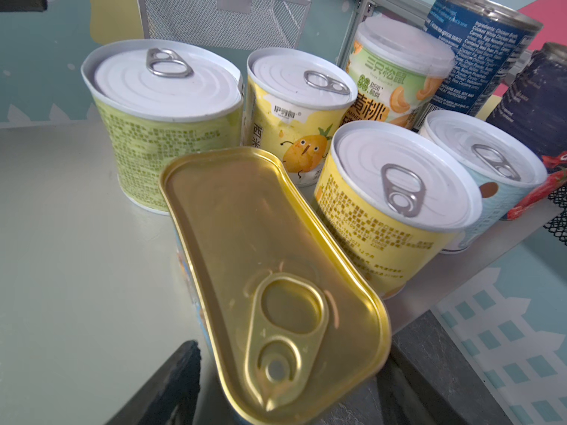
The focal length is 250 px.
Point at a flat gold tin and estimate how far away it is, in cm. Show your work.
Location: (260, 264)
Opposite edges: (241, 146), (323, 411)
Apparent span = √((323 - 241)² + (411 - 146)²) = 277 px
Physical span ≈ 10.0 cm
Depth = focal length × physical span / apparent span = 250 × 10.0 / 277 = 9.0 cm
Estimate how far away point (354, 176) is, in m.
0.11
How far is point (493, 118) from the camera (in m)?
0.20
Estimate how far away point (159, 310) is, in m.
0.12
